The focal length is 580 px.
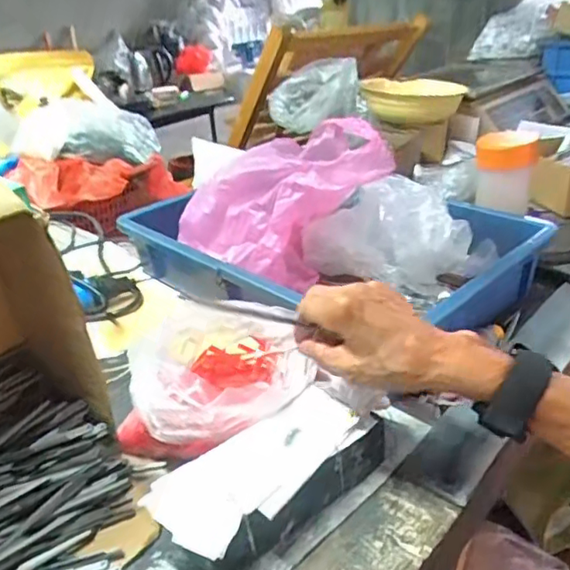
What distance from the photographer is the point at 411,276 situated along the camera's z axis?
0.56 meters

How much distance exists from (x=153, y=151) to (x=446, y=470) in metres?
0.95

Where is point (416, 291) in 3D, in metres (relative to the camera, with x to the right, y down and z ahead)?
(0.129, 0.006, 0.568)

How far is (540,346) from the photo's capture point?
52.6cm

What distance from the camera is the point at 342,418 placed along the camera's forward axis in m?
0.41

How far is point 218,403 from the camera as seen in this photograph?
39.6 cm

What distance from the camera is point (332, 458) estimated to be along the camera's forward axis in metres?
0.39

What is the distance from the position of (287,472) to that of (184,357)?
5.97 inches

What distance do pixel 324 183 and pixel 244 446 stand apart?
0.25m

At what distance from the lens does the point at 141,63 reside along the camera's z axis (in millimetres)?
2467

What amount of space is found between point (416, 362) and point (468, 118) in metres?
0.84

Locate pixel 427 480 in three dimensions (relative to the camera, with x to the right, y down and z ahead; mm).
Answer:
(102, 139, 410)

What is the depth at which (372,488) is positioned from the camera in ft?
1.35

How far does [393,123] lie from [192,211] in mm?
506

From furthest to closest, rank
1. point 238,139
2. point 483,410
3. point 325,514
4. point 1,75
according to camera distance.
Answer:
point 238,139
point 1,75
point 325,514
point 483,410

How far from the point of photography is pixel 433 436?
439 millimetres

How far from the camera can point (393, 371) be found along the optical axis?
356 mm

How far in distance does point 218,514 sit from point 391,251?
29.5 cm

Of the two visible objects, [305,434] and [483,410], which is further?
[305,434]

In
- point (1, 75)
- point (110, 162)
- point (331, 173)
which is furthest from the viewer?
point (1, 75)

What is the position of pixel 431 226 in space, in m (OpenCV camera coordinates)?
(0.135, -0.054, 0.531)

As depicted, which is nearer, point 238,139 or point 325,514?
point 325,514

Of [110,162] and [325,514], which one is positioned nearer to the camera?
[325,514]
